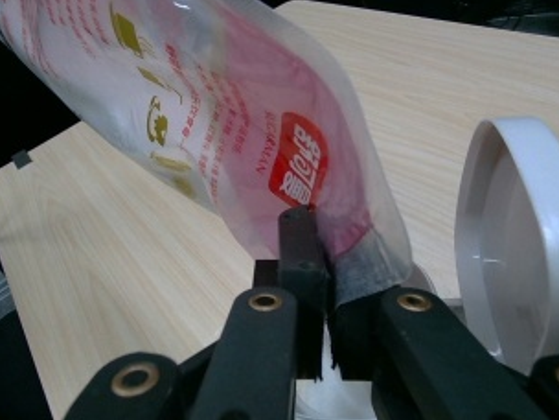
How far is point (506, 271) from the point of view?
137 mm

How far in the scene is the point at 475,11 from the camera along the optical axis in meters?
1.513

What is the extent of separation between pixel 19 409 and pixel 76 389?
0.142 meters

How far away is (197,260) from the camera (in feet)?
1.130

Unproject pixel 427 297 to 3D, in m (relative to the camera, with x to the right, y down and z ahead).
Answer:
(0.028, 0.016, 0.075)

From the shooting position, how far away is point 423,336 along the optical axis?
0.209 feet

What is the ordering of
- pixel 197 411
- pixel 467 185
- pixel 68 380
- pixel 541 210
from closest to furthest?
pixel 197 411 < pixel 541 210 < pixel 467 185 < pixel 68 380

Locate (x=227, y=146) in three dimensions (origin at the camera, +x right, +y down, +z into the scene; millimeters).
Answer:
(-18, -22, 140)

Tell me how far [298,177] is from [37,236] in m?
0.407

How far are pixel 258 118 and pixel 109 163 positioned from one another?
42.9 cm

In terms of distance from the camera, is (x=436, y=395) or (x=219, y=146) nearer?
(x=436, y=395)

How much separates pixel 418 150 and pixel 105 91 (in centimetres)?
28.9

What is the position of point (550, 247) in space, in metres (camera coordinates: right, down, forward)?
(0.056, 0.008, 0.081)

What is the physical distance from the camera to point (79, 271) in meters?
0.372

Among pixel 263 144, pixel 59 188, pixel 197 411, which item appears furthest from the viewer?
pixel 59 188

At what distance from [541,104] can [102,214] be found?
1.474 feet

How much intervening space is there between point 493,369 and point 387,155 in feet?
1.103

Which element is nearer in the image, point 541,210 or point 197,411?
point 197,411

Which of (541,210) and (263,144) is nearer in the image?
(541,210)

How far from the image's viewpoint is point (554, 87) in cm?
38.3

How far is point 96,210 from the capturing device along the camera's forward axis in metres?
0.430

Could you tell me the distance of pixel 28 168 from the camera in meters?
0.534

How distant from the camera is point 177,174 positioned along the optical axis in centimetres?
16.3
